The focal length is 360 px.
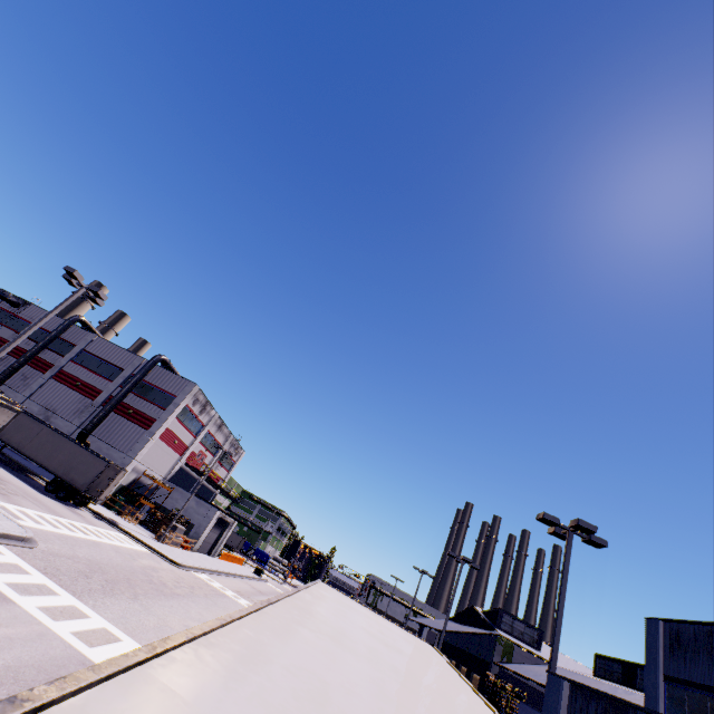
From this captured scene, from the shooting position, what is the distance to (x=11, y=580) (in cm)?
1133

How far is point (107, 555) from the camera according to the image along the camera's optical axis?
2055cm

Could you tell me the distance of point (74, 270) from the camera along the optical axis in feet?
55.2

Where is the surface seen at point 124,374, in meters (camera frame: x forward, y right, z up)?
(43.00, -28.02, -2.08)

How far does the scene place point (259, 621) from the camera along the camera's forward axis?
2.60m

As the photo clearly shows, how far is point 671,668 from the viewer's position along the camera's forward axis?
16688 millimetres

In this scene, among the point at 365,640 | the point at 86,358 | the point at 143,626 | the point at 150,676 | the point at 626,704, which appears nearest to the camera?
the point at 150,676

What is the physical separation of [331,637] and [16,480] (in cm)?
3416

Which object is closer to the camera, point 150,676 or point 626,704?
point 150,676

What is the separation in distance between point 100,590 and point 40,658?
24.2 ft

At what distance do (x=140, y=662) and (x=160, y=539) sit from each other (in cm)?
4004

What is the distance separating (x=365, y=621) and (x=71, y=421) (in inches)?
1847

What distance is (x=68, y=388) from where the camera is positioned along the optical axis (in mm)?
41969

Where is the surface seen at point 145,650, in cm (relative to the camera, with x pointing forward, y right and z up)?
(137, -81, -113)

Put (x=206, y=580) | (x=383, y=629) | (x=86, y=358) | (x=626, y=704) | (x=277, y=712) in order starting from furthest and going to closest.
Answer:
(x=86, y=358) → (x=206, y=580) → (x=626, y=704) → (x=383, y=629) → (x=277, y=712)

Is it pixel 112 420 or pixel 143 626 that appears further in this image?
pixel 112 420

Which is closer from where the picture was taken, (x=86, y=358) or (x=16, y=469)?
(x=16, y=469)

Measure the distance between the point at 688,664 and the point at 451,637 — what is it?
45220 mm

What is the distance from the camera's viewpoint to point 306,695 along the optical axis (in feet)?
5.99

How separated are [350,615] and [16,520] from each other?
19.0 metres

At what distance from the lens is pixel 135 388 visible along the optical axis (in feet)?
139

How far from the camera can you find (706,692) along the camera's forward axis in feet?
48.6

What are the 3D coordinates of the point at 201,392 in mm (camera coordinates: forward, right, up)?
(44344, -19331, -4365)
